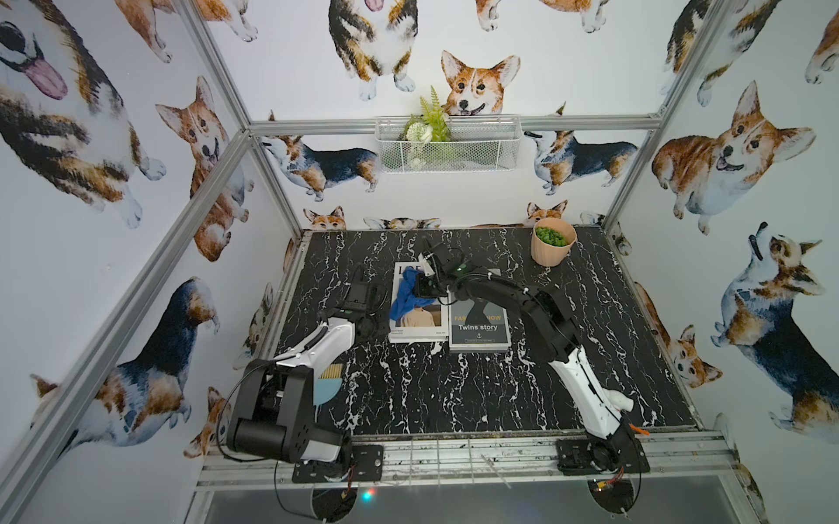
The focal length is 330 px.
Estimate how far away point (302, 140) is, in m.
0.99
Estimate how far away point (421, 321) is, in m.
0.95
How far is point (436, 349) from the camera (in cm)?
94.0
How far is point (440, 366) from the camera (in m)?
0.90
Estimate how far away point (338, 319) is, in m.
0.64
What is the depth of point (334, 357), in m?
0.58
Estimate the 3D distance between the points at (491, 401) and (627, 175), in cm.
86.3
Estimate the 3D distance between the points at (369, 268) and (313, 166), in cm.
38.1
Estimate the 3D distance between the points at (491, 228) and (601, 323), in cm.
50.7
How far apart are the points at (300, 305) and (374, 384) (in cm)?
36.3
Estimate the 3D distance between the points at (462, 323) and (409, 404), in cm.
25.8
